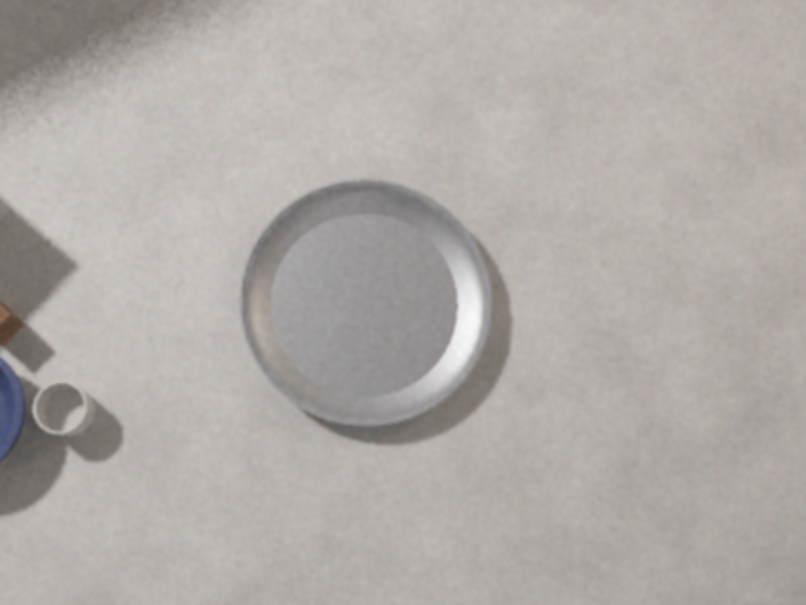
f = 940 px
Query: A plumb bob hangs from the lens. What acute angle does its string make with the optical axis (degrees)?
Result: About 14°
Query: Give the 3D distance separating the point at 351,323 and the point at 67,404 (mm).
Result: About 194 mm
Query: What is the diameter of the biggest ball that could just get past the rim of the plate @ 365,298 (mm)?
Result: About 165 mm
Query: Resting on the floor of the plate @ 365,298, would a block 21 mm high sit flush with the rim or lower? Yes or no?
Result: No
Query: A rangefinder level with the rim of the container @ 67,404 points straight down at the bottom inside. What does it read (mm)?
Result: About 19 mm
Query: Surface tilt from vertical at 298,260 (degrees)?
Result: About 90°
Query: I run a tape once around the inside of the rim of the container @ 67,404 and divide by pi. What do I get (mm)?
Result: About 31 mm
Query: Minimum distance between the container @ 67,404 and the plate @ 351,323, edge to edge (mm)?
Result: About 107 mm
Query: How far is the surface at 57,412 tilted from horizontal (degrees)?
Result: About 1°
